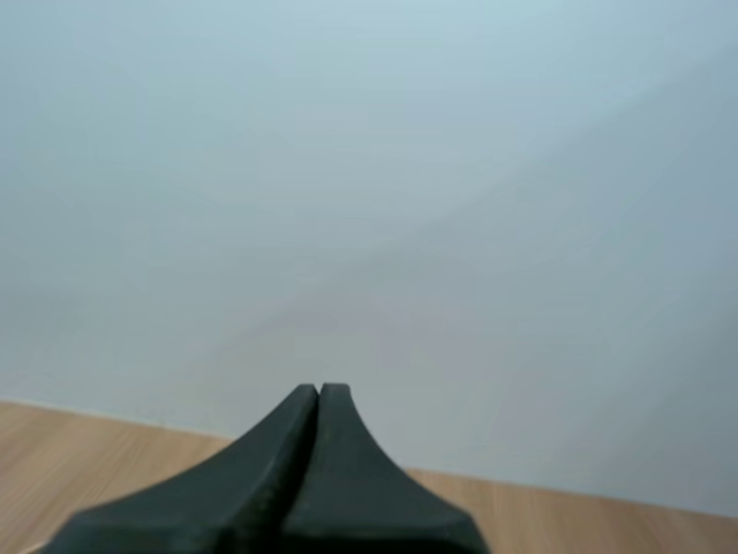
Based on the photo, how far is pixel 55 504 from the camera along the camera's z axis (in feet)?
1.481

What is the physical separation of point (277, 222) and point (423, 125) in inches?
6.87

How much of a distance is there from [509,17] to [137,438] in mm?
612

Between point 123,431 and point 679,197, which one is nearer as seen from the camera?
point 679,197

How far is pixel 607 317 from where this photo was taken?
17.88 inches

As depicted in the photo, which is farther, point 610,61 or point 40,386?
point 40,386

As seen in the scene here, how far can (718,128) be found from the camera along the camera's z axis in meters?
0.384

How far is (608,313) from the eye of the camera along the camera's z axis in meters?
0.452

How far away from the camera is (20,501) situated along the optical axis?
452 millimetres

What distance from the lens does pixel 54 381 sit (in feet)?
1.893

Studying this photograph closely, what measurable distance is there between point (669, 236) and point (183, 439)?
1.934 ft

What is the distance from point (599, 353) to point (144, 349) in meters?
0.520

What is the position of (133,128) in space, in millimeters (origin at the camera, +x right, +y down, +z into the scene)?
(-239, -153, 444)

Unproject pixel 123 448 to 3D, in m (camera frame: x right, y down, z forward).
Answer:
(-0.300, 0.202, 0.535)

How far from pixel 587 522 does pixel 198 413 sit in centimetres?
47.5

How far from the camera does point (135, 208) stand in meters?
0.475

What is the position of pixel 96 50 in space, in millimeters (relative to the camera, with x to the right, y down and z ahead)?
(-262, -220, 421)

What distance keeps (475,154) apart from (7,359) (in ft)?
2.067

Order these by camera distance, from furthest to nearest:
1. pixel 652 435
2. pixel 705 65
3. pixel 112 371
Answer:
pixel 112 371, pixel 652 435, pixel 705 65

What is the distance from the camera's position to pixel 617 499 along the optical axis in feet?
1.723

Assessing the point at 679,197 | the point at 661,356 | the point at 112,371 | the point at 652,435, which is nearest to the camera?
the point at 679,197

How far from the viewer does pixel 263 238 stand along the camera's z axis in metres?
0.469
